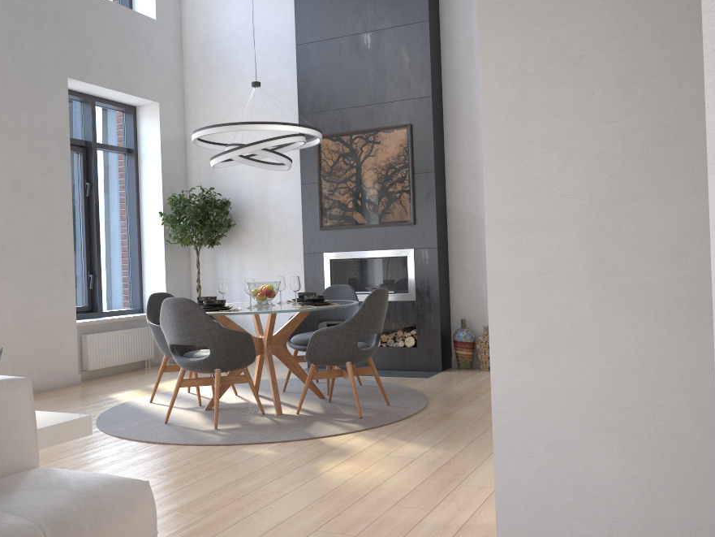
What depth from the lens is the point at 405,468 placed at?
374cm

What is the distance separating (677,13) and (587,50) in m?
0.25

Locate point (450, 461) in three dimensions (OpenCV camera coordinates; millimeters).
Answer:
(497, 1027, 3824)

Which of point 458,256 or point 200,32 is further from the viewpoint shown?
point 200,32

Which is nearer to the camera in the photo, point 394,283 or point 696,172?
point 696,172

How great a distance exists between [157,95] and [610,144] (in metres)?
7.11

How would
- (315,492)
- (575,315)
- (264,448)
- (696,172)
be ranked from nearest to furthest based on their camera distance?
(696,172), (575,315), (315,492), (264,448)

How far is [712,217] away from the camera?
77 centimetres

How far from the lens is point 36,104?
22.1ft

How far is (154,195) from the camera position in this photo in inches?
328

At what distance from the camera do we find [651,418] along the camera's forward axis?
6.47ft

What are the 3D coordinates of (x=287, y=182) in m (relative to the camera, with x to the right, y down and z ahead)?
(-0.78, -0.96, 8.05)

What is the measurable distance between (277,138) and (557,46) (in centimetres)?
345

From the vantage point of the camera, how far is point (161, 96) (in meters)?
8.30

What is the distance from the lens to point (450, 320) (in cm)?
725

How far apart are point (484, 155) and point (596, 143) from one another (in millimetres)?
326

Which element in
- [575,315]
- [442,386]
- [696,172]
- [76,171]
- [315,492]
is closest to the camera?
[696,172]

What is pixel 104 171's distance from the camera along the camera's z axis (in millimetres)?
8107

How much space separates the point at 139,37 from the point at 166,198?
5.88 ft

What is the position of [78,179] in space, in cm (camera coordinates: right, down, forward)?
(-299, -95, 777)

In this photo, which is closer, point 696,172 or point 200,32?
point 696,172

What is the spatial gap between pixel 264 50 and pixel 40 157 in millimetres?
2751

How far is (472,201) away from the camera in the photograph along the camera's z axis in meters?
7.12
